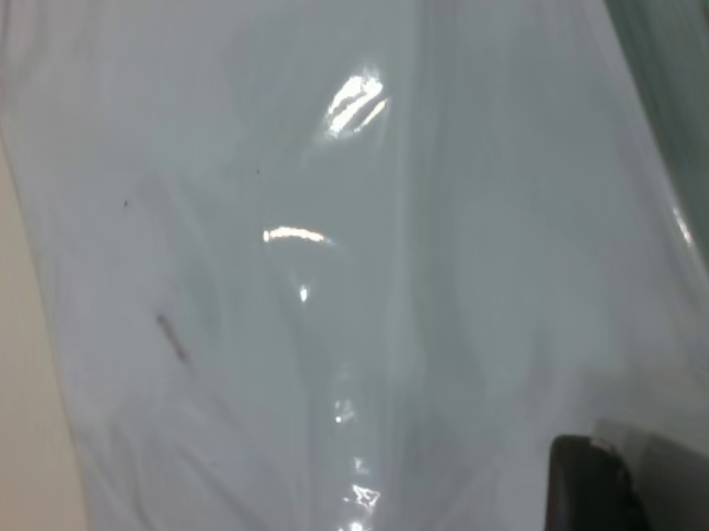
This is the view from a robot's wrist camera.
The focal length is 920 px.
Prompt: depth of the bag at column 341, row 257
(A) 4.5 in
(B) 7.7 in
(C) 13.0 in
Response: B

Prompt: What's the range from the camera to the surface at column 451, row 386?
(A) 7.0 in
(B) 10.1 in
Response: A

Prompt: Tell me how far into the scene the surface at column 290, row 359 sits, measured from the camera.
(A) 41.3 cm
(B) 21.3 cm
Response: B

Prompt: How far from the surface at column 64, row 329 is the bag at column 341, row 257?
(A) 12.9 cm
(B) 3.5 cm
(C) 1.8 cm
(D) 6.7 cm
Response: A

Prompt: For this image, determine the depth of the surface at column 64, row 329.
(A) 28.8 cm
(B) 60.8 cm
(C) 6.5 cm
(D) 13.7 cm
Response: A

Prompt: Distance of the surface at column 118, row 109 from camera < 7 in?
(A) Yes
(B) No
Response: B

